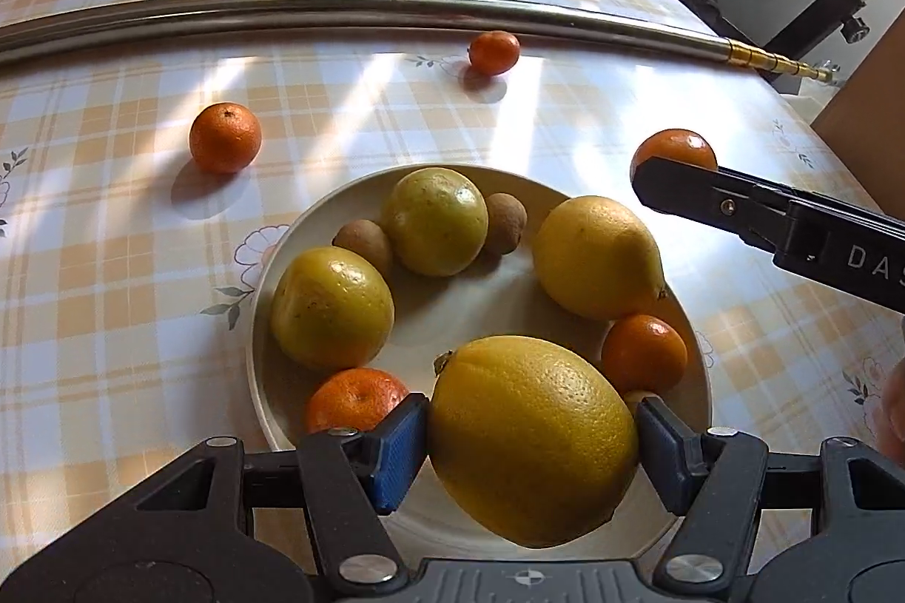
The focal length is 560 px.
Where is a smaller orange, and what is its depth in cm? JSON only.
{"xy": [645, 354], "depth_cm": 23.5}
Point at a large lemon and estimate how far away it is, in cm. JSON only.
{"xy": [534, 444], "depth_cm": 12.2}
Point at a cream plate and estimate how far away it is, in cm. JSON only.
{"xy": [493, 297], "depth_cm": 25.8}
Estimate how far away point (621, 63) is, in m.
0.466
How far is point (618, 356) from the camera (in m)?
0.239
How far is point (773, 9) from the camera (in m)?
1.198
